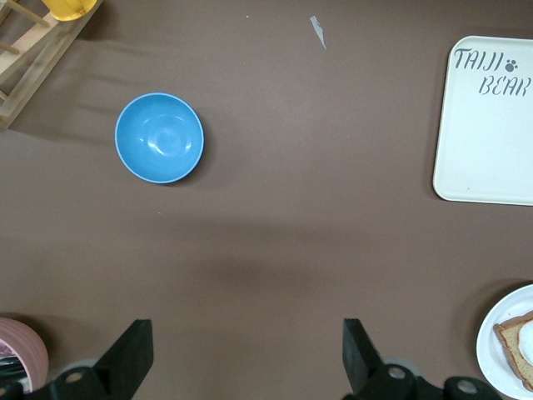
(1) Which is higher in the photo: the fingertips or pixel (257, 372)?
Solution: The fingertips
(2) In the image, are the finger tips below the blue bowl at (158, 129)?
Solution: Yes
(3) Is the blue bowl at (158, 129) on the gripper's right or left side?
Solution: Left
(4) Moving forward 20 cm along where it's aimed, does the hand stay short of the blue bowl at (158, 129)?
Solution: Yes
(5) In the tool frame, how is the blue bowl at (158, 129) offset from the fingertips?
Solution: Left 16.8 cm; up 15.0 cm; forward 36.7 cm
